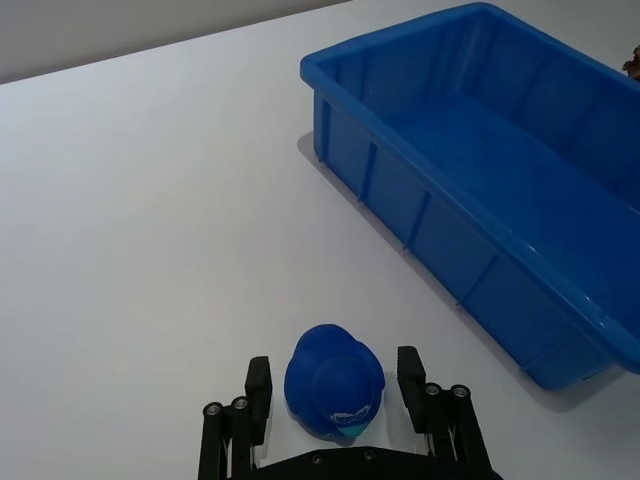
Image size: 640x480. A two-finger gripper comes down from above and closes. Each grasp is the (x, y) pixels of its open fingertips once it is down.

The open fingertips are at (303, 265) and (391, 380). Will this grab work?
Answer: No

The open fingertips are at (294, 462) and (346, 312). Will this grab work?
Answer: Yes

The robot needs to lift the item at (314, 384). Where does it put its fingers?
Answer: [[270, 349], [399, 418]]

